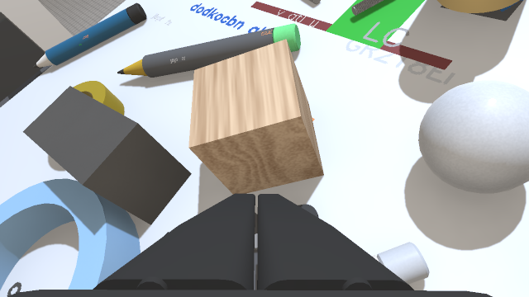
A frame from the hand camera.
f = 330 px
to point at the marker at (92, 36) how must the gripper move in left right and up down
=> Translate 0.145 metres to the left and 0.066 metres up.
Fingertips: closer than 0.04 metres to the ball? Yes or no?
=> No.
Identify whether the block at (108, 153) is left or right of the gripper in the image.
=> That's left.
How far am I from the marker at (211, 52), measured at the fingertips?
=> I estimate 0.124 metres.
